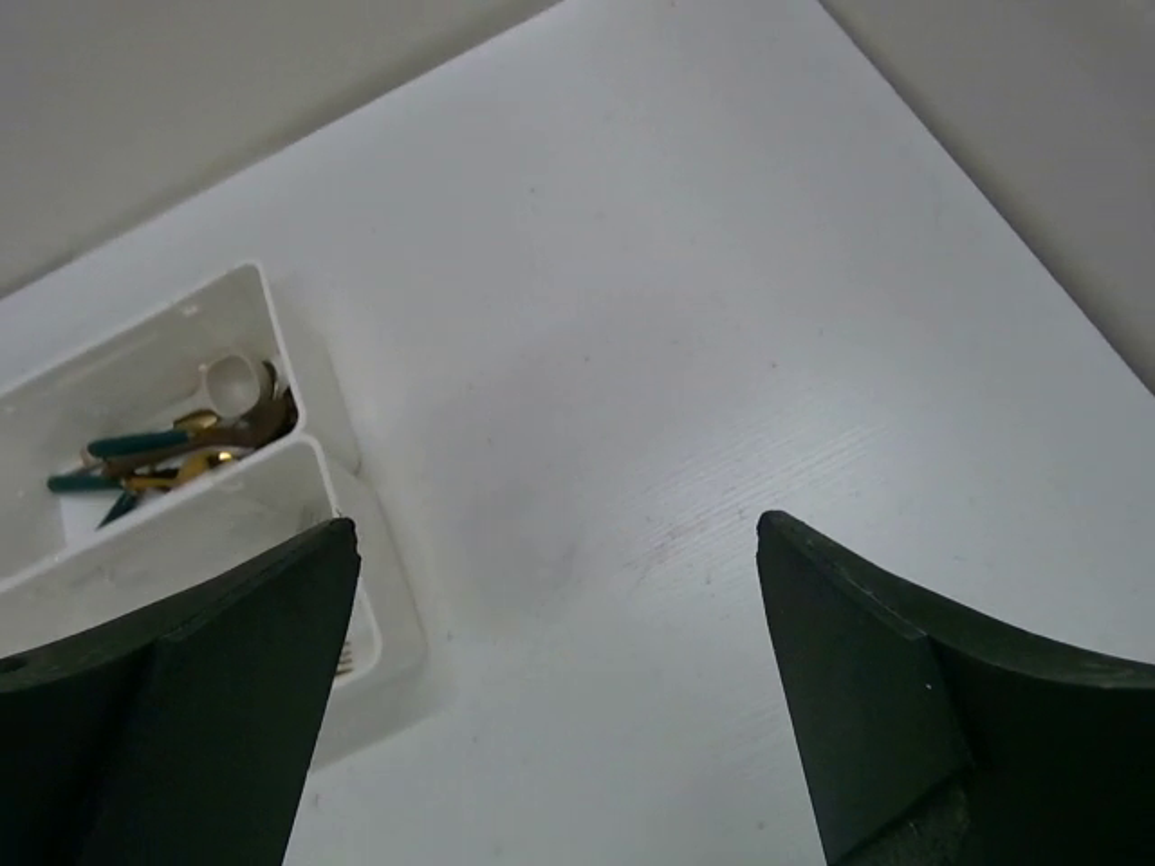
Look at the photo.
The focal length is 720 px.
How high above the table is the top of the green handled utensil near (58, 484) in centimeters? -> Its top is 1.6 cm up.
